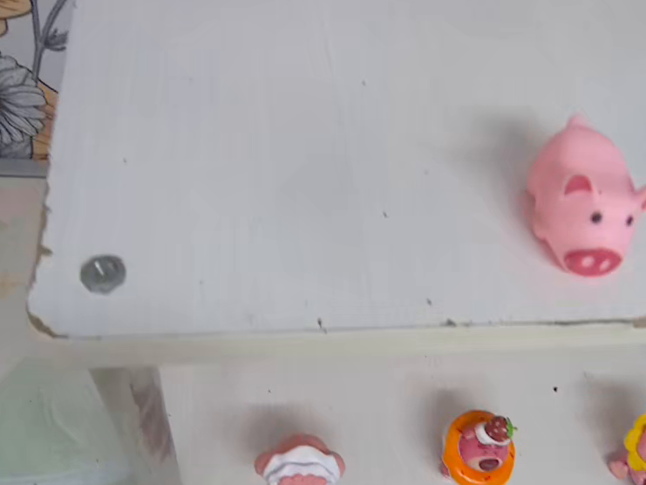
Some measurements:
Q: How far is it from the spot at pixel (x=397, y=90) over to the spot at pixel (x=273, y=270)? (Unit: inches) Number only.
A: 3.8
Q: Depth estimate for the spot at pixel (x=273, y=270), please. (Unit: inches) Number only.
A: 6.8
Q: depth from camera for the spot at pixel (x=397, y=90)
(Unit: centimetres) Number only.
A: 23.3
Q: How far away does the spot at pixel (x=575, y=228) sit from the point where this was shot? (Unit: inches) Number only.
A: 7.1
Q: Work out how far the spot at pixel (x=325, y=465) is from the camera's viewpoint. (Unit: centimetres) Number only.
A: 37.0
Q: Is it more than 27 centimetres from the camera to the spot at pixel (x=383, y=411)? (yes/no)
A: yes
